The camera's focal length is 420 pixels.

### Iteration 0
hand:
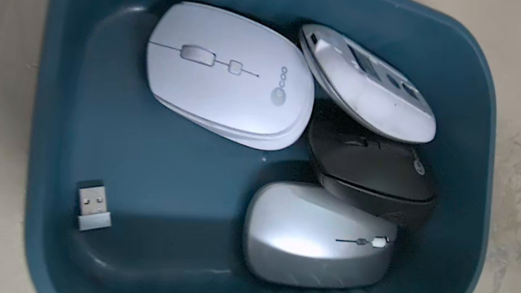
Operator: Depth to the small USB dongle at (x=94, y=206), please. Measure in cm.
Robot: about 20.5 centimetres
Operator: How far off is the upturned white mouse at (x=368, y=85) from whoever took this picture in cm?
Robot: about 22.5 centimetres

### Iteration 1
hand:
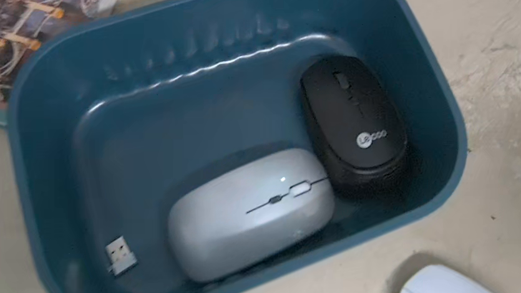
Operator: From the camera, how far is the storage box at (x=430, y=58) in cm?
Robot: about 25.3 centimetres
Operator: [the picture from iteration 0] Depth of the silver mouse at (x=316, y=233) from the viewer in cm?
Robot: about 23.7 centimetres
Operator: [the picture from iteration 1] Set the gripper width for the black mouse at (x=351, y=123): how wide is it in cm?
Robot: about 6.0 centimetres
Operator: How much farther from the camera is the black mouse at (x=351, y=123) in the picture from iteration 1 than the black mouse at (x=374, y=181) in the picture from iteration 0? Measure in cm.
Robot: 3.8 centimetres
